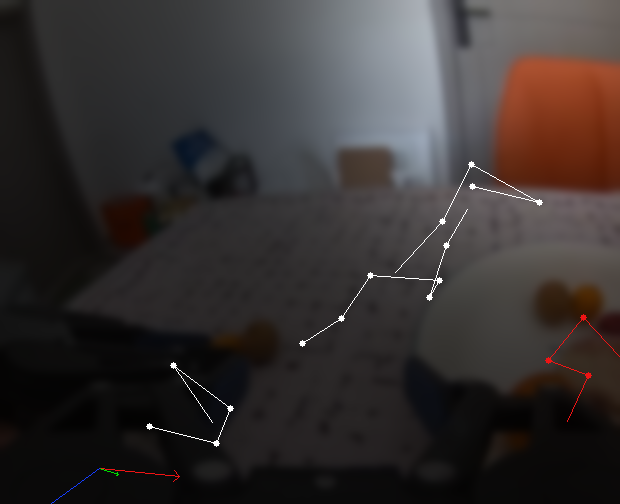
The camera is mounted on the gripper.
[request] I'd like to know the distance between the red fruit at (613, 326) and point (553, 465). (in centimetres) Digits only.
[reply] 18.2
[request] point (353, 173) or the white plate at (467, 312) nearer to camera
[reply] white plate at (467, 312)
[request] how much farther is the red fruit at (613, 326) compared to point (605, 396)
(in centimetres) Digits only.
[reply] 2.7
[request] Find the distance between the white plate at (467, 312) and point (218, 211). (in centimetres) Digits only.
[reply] 40.4
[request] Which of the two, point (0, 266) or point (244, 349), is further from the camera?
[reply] point (0, 266)
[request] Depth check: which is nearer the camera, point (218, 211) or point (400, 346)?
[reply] point (400, 346)
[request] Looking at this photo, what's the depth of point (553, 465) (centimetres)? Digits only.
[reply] 4.8
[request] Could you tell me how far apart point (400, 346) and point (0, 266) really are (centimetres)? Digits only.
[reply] 177.2
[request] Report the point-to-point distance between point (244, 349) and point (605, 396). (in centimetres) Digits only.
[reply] 22.3
